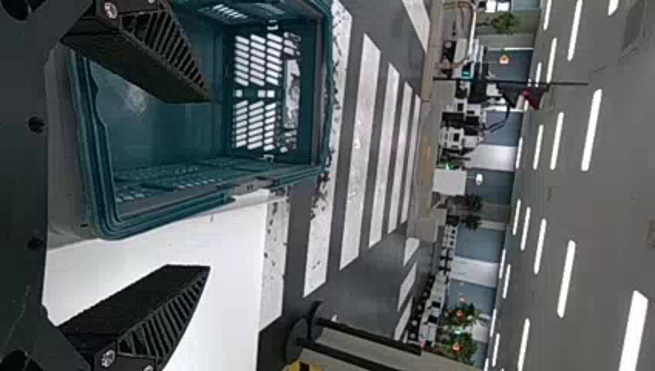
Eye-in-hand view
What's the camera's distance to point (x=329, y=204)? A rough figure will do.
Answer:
Close to 111 inches.
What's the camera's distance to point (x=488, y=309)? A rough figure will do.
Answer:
Close to 545 inches.
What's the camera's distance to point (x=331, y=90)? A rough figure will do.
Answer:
Close to 16 inches.
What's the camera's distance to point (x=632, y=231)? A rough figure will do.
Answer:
Close to 139 inches.
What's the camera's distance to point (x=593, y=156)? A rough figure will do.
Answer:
Close to 196 inches.
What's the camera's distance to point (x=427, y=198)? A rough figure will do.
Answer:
Close to 291 inches.
